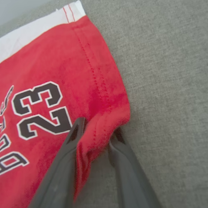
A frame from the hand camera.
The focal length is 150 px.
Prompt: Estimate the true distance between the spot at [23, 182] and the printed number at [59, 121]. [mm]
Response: 36

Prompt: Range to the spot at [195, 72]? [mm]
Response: 86

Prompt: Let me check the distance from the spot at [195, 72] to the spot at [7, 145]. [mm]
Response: 114

